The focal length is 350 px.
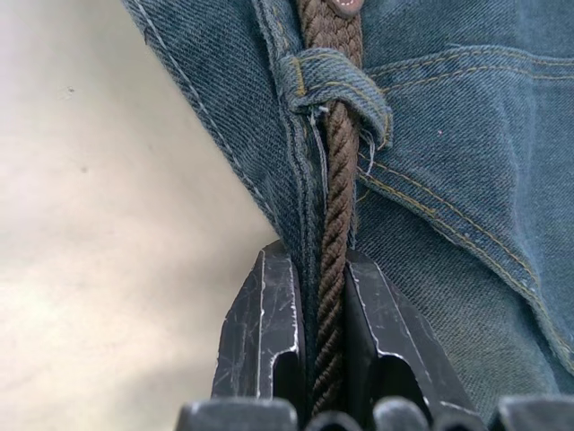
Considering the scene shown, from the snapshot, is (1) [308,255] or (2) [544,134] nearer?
(1) [308,255]

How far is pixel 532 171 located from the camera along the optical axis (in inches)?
4.79

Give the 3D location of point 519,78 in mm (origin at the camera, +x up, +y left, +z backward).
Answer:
(45, -76, -115)

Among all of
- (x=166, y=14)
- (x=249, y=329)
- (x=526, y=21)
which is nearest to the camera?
(x=249, y=329)

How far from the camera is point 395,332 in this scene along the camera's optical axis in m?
0.063

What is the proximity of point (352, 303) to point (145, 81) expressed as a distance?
0.080 metres

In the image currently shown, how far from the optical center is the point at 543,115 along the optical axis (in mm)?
127

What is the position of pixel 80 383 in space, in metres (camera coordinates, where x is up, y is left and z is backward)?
(-0.044, 0.054, -0.091)

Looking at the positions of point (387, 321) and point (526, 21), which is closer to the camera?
point (387, 321)

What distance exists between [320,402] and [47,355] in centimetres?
7.1

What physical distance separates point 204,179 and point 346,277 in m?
0.049

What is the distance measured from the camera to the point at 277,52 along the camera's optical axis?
8.1 cm

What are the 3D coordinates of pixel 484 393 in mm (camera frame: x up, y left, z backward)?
(-53, -59, -104)

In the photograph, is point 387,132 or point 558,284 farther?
point 558,284

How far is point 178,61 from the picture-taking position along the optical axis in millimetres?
87

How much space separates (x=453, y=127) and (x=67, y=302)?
0.380 feet

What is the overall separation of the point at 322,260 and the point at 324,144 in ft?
0.087

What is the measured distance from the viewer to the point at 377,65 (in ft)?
0.334

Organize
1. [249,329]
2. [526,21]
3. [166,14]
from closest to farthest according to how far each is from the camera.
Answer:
[249,329] < [166,14] < [526,21]

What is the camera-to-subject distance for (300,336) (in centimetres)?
6.1

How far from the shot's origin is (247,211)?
10.3 cm

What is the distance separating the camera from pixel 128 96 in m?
0.096
